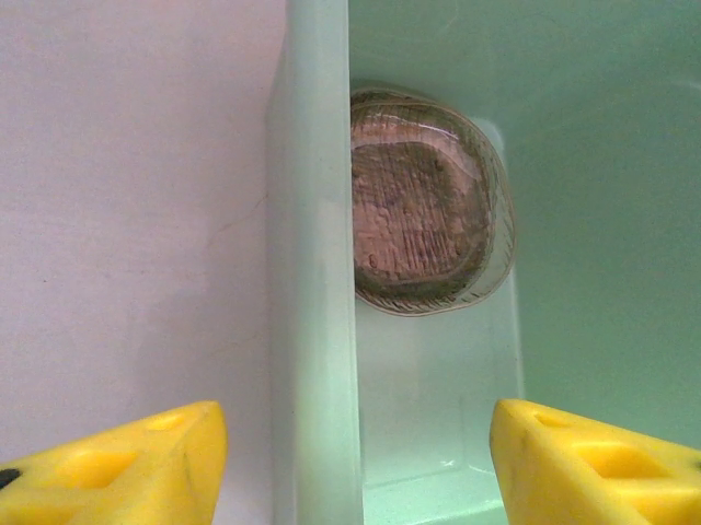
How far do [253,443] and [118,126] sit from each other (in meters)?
0.211

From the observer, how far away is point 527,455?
2.98 inches

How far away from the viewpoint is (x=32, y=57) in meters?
0.246

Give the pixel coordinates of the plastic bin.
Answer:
(312, 275)

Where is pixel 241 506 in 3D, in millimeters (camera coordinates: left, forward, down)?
(67, 259, 149)

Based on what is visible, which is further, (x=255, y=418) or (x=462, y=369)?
(x=462, y=369)

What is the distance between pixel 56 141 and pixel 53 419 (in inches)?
6.12

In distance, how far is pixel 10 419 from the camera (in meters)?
0.223

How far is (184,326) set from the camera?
0.259m

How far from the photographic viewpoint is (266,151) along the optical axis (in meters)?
0.289

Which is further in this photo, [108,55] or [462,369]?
[462,369]

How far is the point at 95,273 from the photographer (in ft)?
0.805

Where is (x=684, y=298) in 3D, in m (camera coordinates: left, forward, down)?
(-0.183, 0.234, 0.020)

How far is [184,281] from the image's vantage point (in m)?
0.262

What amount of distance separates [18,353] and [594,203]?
34.5cm

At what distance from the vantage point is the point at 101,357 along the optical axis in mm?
241

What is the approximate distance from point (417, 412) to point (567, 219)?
0.557ft

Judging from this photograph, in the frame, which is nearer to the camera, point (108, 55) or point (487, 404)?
point (108, 55)
